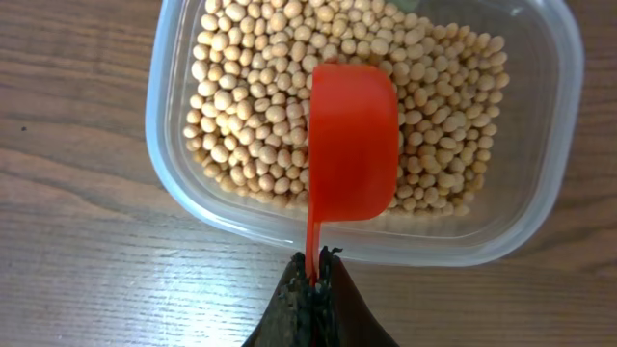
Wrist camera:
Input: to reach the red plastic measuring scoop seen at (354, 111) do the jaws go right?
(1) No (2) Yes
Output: (2)
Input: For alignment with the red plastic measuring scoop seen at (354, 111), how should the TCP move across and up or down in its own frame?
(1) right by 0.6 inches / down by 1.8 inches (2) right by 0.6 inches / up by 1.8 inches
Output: (2)
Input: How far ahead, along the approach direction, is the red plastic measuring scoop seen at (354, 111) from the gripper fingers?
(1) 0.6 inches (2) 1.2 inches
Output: (2)
